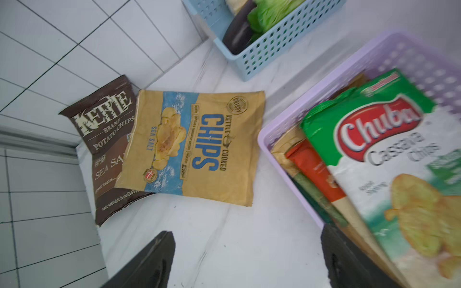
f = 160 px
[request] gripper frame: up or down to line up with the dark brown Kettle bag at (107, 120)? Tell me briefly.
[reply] The gripper should go down.
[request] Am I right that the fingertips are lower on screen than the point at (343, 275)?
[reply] No.
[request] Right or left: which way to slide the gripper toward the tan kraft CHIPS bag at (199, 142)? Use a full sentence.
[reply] Horizontally, the tan kraft CHIPS bag at (199, 142) is offset from the gripper to the left.
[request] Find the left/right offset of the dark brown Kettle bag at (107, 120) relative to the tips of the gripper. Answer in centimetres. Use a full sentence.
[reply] The TCP must translate sideways to align with the dark brown Kettle bag at (107, 120), by 32.0 cm left.
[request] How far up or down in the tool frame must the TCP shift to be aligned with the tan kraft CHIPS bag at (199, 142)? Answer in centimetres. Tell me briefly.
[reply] Move 5.4 cm down.
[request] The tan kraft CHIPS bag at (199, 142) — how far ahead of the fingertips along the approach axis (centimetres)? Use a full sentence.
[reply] The gripper's remaining advance to be level with the tan kraft CHIPS bag at (199, 142) is 22.8 cm.
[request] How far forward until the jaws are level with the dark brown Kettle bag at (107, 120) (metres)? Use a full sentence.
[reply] The approach depth from the fingertips to the dark brown Kettle bag at (107, 120) is about 0.314 m.
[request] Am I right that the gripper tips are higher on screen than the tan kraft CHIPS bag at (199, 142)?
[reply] No.
